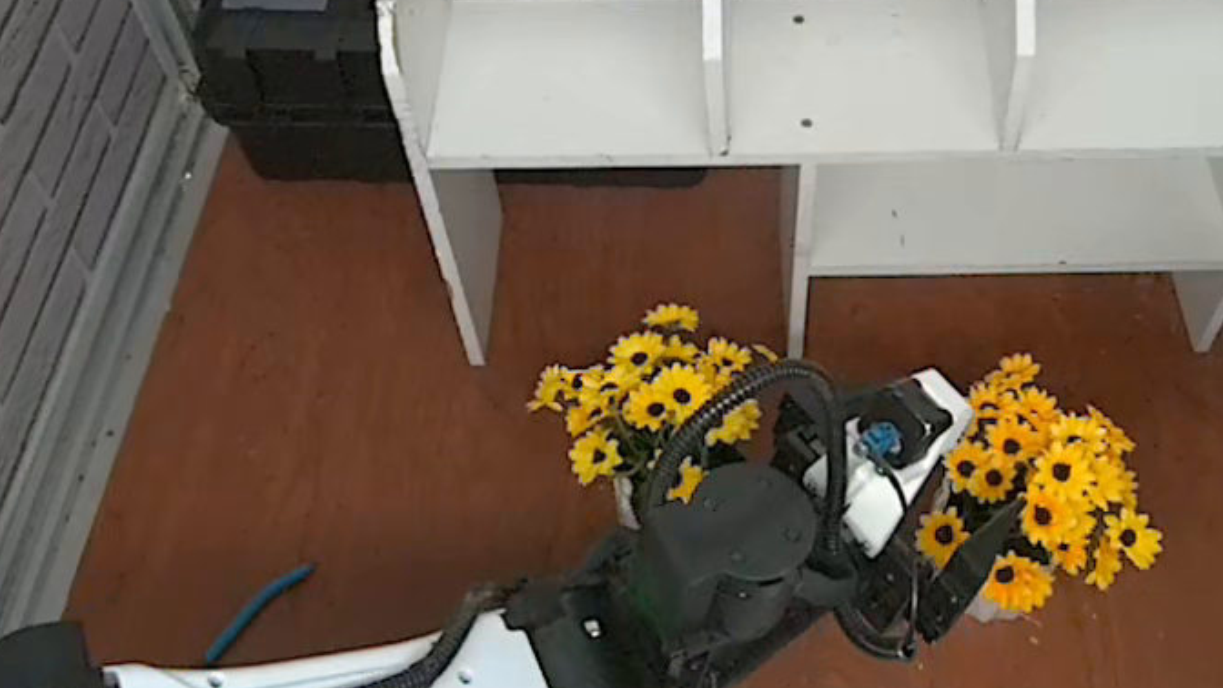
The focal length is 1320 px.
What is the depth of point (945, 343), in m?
1.037
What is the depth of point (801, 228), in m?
0.900
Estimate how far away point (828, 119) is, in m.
0.854
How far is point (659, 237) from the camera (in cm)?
110.7
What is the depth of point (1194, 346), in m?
1.028
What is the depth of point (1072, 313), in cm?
106.1
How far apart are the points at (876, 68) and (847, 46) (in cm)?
2.5
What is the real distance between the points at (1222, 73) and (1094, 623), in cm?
38.4
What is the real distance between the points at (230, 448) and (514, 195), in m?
0.297
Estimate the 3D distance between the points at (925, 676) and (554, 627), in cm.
37.9
